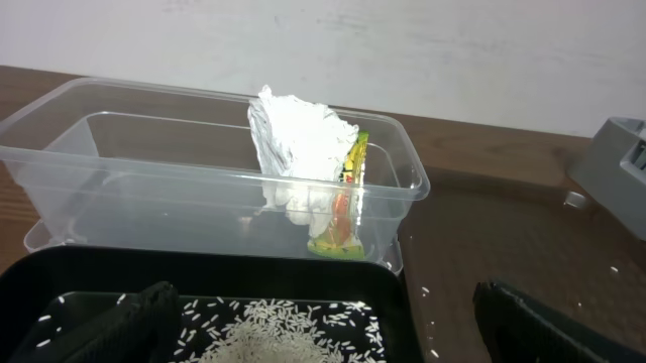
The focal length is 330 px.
The white tissue at (x=304, y=139) — how far ahead of the fingertips along the approach axis? [cm] Answer in a sentence.
Answer:
Moving straight along its axis, the tool tip reaches the level of the white tissue at (x=304, y=139) after 22.8 centimeters.
I want to know the distance between the gripper fingertips and the black tray at (x=64, y=270). [cm] Answer in a sentence.
Answer:
The distance from the fingertips to the black tray at (x=64, y=270) is 23.7 centimeters.
Must the jaws be moved left so they line up with the white tissue at (x=304, y=139)?
Answer:
Yep.
